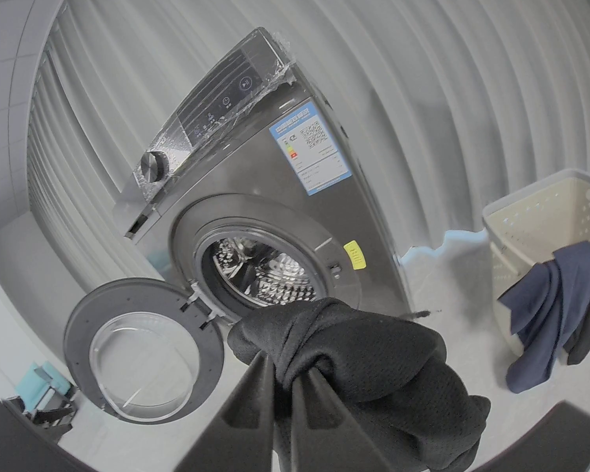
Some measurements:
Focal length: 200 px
Could you work out the distance between pixel [275, 260] and pixel [295, 130] (centimetres)? Leave out the unit. -> 59.4
how about pixel [399, 78], is it farther than 97 cm from the camera -> no
From the camera's viewpoint, is pixel [275, 260] closer in than pixel [192, 363]? -> no
Okay, how far behind pixel [447, 130] does pixel [425, 166] sit (centimetres)? Leave out the unit. -> 11.6
